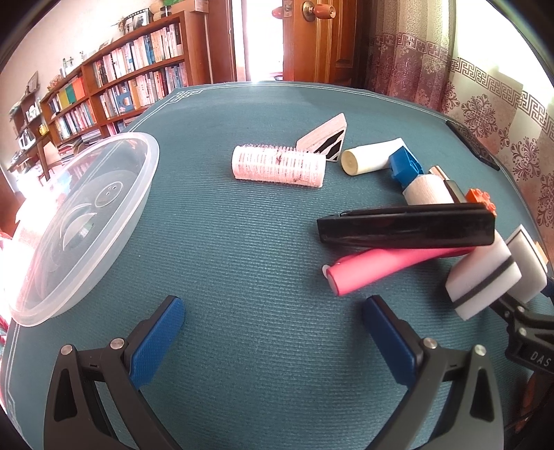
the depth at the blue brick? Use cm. 14.3
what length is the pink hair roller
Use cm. 7.1
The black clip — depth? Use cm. 8.5
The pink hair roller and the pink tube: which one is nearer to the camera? pink tube
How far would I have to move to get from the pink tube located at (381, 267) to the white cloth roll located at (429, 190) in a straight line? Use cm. 8.6
